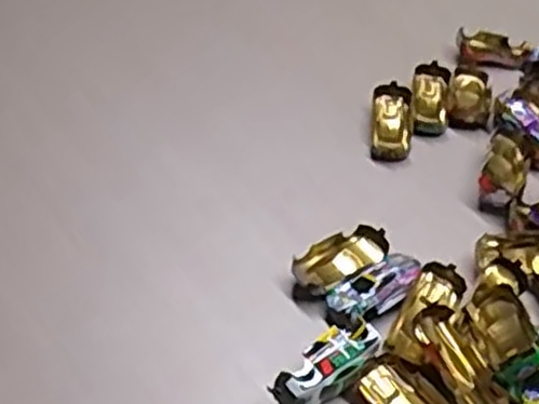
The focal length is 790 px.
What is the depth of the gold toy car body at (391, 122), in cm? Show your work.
Edge pixels: (392, 81), (391, 163)
Physical size ≈ 5.8 cm
Apparent size = √((392 - 391)² + (163 - 81)²) = 82 px
Distance = focal length × physical size / apparent size = 790 × 5.8 / 82 = 55.9 cm
